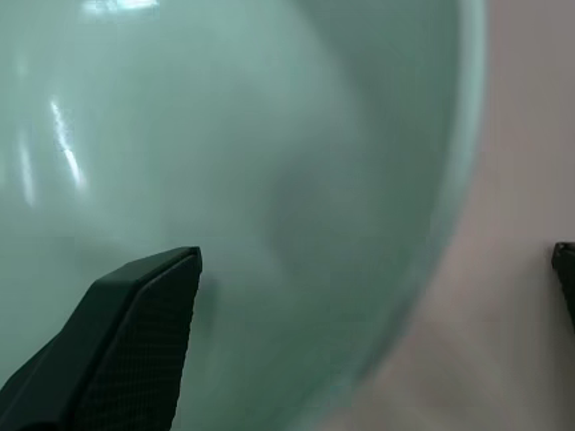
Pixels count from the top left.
Operator: How much distance separates the camera from the spot at (x=68, y=121) in cm? Format: JSON
Robot: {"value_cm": 12.6}
Operator: I'm wondering how far the spot at (x=342, y=121) is from the spot at (x=184, y=20). Report lengths in cm. Format: JSON
Robot: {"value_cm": 4.7}
Operator: The spot at (x=514, y=253) is how far from the camera in cm? Format: JSON
Robot: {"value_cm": 9.5}
Operator: Give the 3D distance separating the spot at (x=68, y=121) and the spot at (x=284, y=124). Report lengths in cm. Format: JSON
Robot: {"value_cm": 5.4}
Operator: Which has the larger distance to the camera, the spot at (x=342, y=121) or the spot at (x=181, y=95)? Format: JSON
Robot: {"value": "spot at (x=181, y=95)"}
Operator: need distance the spot at (x=514, y=253) to the spot at (x=67, y=109)
Report lengths in cm. Format: JSON
Robot: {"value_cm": 10.4}
Operator: Is it the case that the spot at (x=67, y=109) lies farther from the camera than the spot at (x=284, y=124)? Format: JSON
Robot: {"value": true}
Operator: Estimate how far from the lens the spot at (x=184, y=20) is. Report lengths in cm. Format: JSON
Robot: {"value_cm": 12.0}
